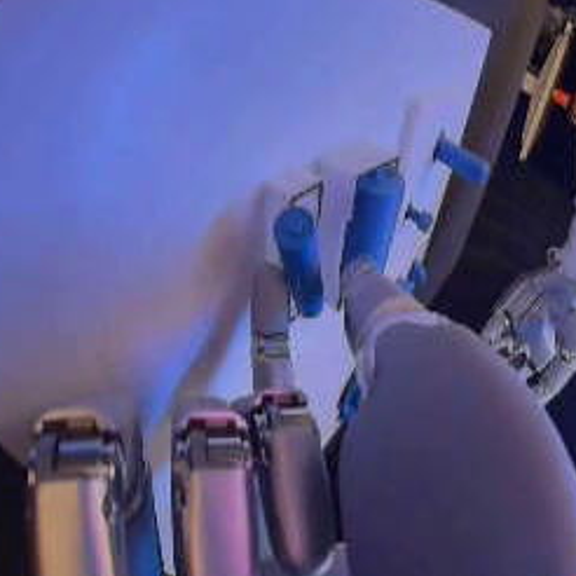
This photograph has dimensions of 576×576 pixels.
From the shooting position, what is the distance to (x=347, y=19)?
115mm

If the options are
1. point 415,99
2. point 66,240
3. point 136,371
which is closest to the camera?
point 66,240

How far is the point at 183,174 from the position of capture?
95 millimetres

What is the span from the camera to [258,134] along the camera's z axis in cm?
11.0

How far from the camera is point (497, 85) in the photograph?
33.4 cm

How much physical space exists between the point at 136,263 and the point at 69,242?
22 millimetres

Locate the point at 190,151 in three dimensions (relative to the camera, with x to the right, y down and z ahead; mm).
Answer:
(-30, -34, 94)

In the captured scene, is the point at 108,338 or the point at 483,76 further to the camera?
the point at 483,76

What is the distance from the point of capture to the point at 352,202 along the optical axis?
0.140 metres

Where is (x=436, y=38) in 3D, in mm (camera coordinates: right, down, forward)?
(87, -132, 168)

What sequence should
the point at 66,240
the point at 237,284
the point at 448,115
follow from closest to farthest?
the point at 66,240, the point at 237,284, the point at 448,115

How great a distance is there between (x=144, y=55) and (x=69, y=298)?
0.180 feet

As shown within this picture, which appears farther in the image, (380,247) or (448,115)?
(448,115)

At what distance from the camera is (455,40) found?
7.37 inches

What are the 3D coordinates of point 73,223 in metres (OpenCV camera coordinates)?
(-0.056, -0.016, 0.074)

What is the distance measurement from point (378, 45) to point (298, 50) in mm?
53

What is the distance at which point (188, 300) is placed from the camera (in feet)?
0.377

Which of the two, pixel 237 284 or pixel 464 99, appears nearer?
pixel 237 284

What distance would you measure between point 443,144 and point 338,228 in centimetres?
13.5

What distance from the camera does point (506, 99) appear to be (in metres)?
0.413

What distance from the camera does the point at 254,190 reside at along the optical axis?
0.391 feet

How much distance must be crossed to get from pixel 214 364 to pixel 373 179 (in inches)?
3.84

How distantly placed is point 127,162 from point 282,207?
0.058 meters
